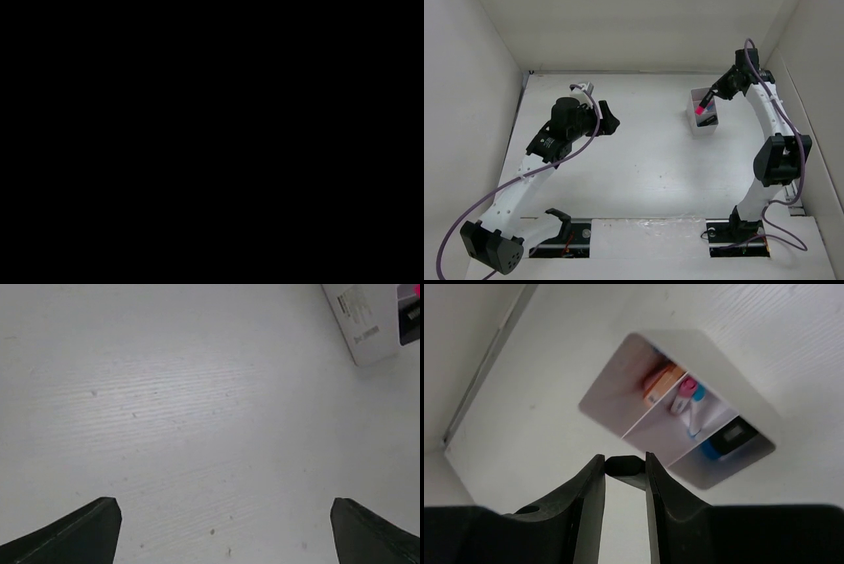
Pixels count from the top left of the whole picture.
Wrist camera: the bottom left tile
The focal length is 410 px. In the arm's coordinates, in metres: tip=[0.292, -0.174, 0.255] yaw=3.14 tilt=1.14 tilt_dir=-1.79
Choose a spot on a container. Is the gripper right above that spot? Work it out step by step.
Container: pixel (360, 302)
Going straight down, the gripper lands at: (120, 530)
Offset right in the picture ≈ 0.249 m
Offset up in the picture ≈ 0.260 m
Picture right, in the arm's axes = (cos(yaw), sin(yaw)) = (cos(3.14), sin(3.14)) = (-1.000, 0.002)
Picture up, in the arm's axes = (-sin(yaw), cos(yaw)) = (-0.002, -1.000)
Move = offset right · picture right + offset up · picture up = 0.249 · (-1.000, 0.002) + 0.260 · (-0.002, -1.000) = (-0.250, -0.260) m
New position = tip + move = (0.292, -0.174) + (-0.250, -0.260) = (0.042, -0.434) m
Distance to move = √((-0.250)² + (-0.260)²) = 0.361 m
Lined up (within 0.02 m)? 0.361 ≥ 0.02, so no
